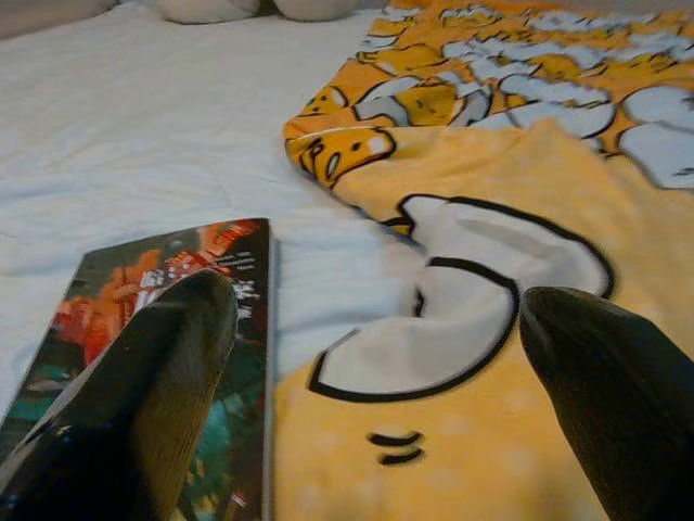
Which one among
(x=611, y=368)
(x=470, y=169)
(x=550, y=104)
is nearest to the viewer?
(x=611, y=368)

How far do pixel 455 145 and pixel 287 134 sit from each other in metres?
0.174

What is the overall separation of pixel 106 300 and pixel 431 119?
0.370 metres

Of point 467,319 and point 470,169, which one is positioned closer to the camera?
point 467,319

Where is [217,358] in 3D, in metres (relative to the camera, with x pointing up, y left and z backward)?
(-0.021, 0.027, -0.091)

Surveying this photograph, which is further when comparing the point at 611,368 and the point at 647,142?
the point at 647,142

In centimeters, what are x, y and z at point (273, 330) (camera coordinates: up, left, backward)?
(-4.4, 4.4, -26.4)

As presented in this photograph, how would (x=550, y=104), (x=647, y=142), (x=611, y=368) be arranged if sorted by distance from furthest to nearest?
(x=550, y=104), (x=647, y=142), (x=611, y=368)

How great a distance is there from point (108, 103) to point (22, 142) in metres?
0.131

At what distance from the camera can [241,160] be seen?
44.7 centimetres

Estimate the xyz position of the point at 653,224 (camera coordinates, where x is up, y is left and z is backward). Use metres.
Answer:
(0.019, -0.178, -0.253)

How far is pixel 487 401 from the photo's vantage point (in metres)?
0.187

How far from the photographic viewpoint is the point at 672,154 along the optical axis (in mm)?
394

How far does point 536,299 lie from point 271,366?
164 millimetres

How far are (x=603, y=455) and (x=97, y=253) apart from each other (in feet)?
1.119

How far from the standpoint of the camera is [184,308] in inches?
3.07

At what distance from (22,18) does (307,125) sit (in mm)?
898

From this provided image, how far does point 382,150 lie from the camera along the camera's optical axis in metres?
0.381

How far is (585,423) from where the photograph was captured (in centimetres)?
7.9

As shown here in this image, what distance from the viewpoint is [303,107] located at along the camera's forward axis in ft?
1.806

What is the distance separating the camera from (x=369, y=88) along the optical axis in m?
0.563

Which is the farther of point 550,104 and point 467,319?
point 550,104

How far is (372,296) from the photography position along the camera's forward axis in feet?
0.896
